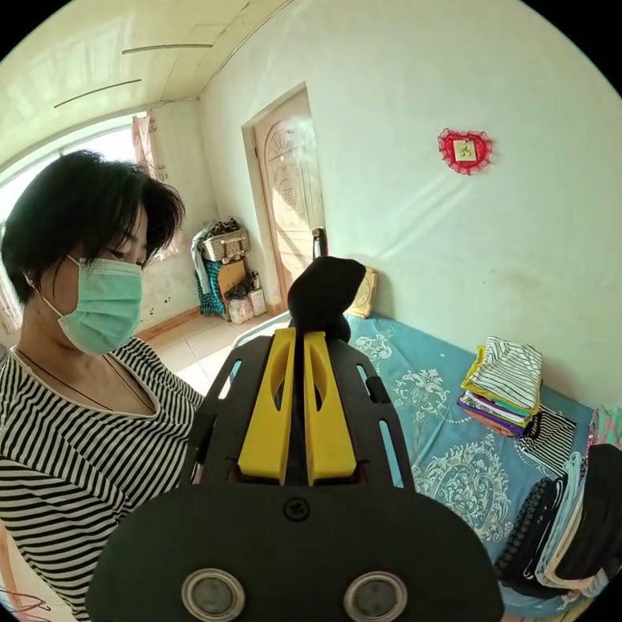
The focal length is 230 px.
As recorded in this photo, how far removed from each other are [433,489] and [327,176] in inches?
66.38

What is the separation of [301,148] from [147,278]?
2389 mm

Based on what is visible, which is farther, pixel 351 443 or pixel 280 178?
pixel 280 178

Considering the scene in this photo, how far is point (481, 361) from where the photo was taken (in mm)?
737

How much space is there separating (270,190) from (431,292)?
169.7 centimetres

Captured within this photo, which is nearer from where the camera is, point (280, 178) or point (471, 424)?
point (471, 424)

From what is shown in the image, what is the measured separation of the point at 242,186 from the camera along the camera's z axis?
2.14 meters

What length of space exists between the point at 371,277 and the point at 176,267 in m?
2.54

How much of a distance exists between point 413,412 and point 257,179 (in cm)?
230.2

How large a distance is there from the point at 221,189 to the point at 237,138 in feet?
2.56

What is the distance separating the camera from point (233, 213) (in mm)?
2499

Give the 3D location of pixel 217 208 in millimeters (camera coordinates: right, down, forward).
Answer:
(-1262, -1448, 2784)

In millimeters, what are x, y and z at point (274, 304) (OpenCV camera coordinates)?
(-420, -80, 2602)

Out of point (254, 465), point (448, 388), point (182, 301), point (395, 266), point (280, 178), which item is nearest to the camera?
point (254, 465)

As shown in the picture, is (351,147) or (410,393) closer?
(410,393)

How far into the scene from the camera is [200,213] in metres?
2.67

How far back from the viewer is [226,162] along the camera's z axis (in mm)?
2206

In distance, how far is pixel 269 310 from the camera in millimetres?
2680

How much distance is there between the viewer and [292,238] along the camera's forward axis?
78.73 inches

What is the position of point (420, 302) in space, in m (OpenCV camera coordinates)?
(0.617, -0.060, 1.189)

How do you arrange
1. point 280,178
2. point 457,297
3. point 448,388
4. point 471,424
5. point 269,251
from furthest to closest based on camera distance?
1. point 269,251
2. point 280,178
3. point 457,297
4. point 448,388
5. point 471,424

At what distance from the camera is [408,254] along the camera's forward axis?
115.0 centimetres

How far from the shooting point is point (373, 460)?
0.188 ft
